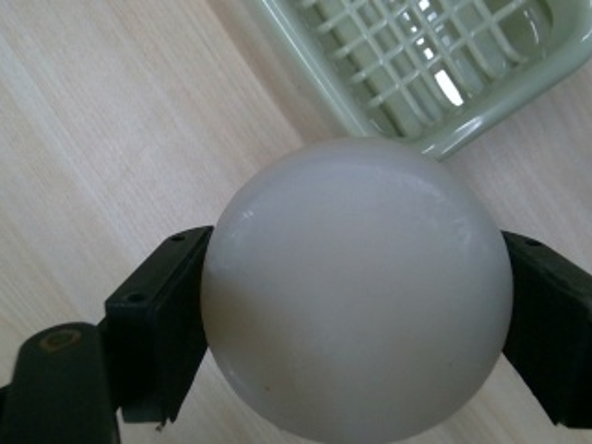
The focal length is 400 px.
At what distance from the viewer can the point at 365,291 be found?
0.242 feet

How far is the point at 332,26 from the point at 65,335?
125 mm

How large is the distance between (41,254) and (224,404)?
96 mm

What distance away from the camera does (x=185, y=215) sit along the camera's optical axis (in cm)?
15.8

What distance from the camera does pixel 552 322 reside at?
0.232ft

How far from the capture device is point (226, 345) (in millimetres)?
79

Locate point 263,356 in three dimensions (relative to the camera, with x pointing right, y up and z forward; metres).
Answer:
(-0.006, -0.026, 0.078)

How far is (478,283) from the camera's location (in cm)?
7.3

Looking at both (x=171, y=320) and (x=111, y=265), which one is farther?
(x=111, y=265)

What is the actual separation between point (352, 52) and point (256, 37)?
36 mm

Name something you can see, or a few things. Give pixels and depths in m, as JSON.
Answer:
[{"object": "white ball", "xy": [356, 285], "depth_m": 0.074}]

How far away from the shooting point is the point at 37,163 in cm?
15.9

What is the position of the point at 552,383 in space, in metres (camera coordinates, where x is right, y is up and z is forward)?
(0.046, -0.029, 0.071)

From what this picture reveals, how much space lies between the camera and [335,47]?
0.464ft

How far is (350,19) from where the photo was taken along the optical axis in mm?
140

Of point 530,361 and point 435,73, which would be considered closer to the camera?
point 530,361

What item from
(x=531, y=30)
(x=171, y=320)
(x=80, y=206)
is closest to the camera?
(x=171, y=320)

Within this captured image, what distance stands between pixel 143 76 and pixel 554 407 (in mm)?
158
